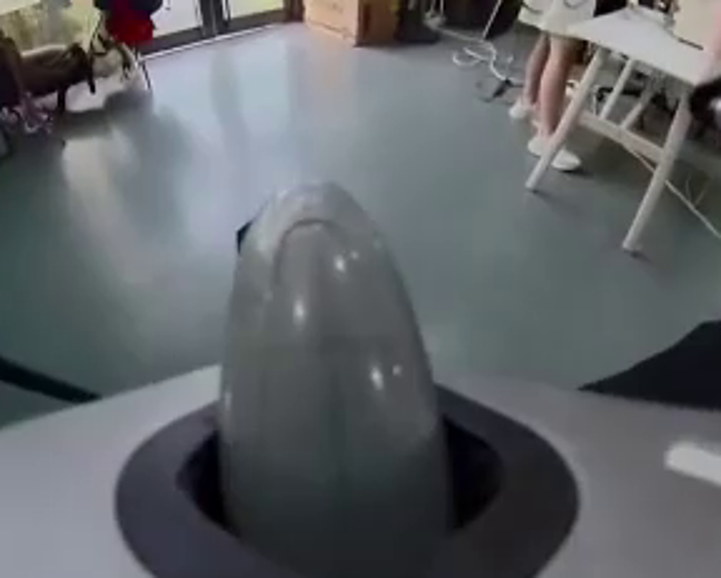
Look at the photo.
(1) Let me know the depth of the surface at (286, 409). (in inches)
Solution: Approximately 2.6 in
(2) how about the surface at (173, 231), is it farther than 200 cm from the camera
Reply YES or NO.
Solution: NO
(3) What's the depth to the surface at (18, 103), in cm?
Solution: Approximately 149.3 cm
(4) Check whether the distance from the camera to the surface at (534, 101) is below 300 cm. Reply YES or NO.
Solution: YES
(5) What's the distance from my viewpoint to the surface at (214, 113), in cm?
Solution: Approximately 178.4 cm
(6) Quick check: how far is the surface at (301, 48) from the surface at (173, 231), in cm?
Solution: Approximately 186.6 cm
